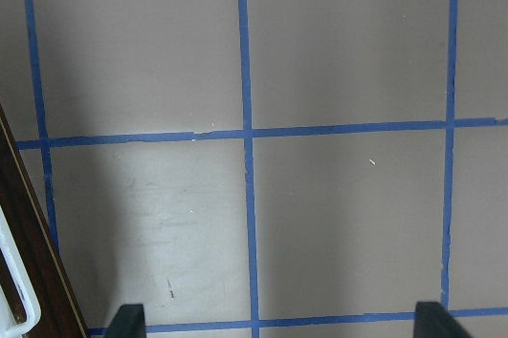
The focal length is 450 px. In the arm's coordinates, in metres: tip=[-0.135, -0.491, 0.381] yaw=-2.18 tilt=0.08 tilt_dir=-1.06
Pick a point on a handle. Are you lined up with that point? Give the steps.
Handle: at (8, 331)
Where the gripper would land: (252, 195)
Error right in the image ≈ -0.209 m
Error up in the image ≈ -0.092 m
Image right, in the arm's axes = (cos(yaw), sin(yaw)) = (cos(-2.18), sin(-2.18)) = (-0.572, -0.820)
Image up, in the arm's axes = (-sin(yaw), cos(yaw)) = (0.820, -0.572)
Move = error right × image right + error up × image up = -0.209 × (-0.572, -0.820) + (-0.092) × (0.820, -0.572) = (0.044, 0.224) m
Goal = tip + move = (-0.135, -0.491) + (0.044, 0.224) = (-0.091, -0.267) m
Distance to move = √(0.044² + 0.224²) = 0.228 m
Lined up (within 0.02 m)? 0.228 ≥ 0.02, so no
